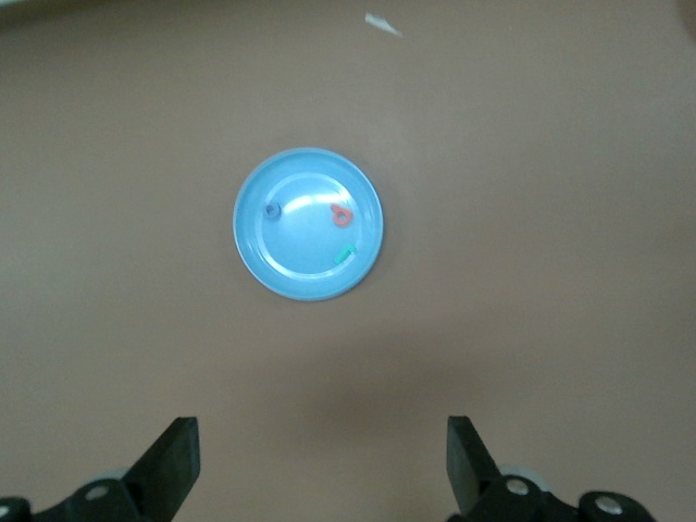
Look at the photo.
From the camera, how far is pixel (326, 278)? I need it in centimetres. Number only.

57.2

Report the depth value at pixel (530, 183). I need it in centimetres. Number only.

56.8

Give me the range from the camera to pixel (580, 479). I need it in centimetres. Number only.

59.2

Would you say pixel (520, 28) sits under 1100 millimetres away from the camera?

Yes.

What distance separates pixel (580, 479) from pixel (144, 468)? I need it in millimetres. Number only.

658

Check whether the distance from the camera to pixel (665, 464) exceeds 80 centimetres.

No.

